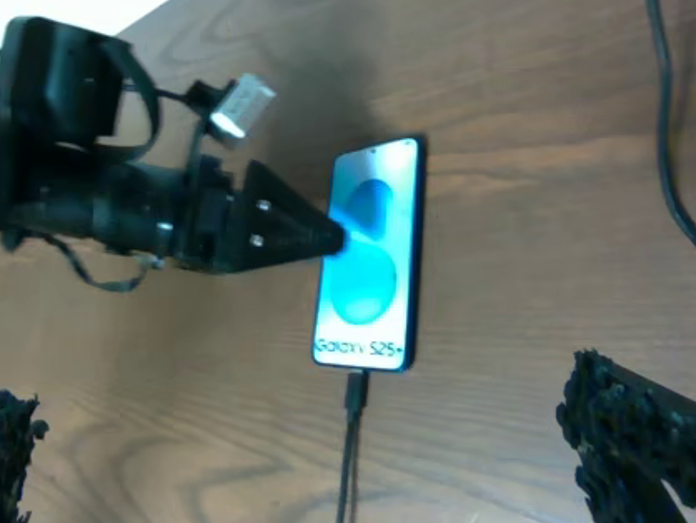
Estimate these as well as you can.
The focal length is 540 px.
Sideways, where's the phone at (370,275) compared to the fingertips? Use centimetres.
6.2 centimetres to the right, more or less.
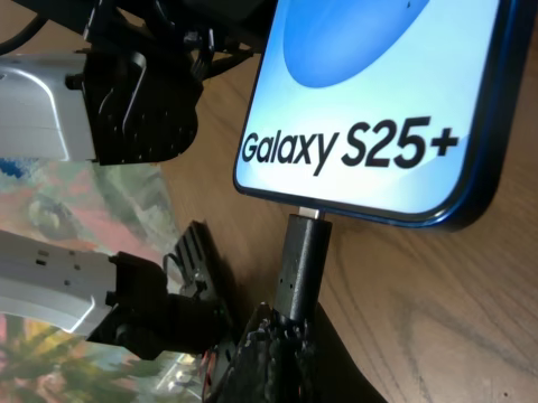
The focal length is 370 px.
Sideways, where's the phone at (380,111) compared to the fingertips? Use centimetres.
2.0 centimetres to the right, more or less.
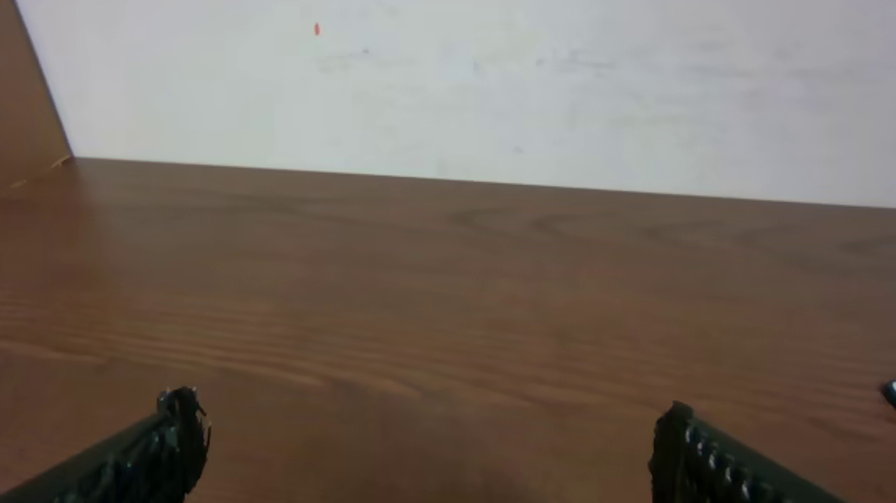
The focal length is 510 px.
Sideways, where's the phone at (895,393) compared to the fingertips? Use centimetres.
30.0 centimetres to the right, more or less.
